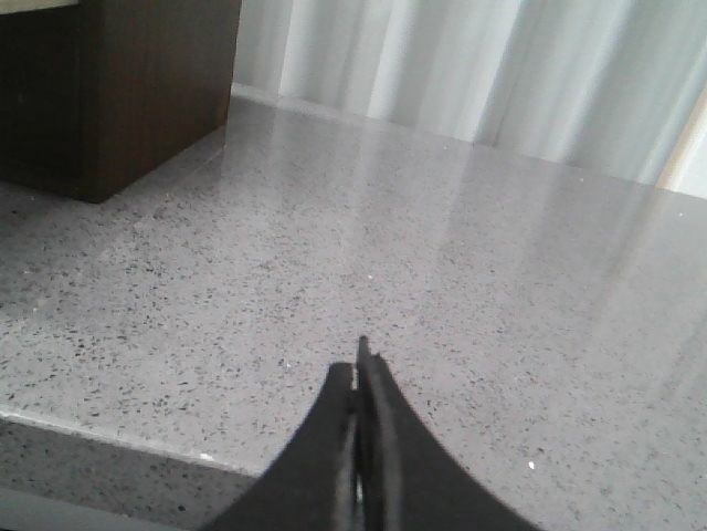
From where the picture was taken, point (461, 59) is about 725 mm away.
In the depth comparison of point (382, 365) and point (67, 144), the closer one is point (382, 365).
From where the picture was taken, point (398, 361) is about 271 mm away.
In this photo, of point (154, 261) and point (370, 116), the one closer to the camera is point (154, 261).
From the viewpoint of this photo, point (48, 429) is 193 mm away.
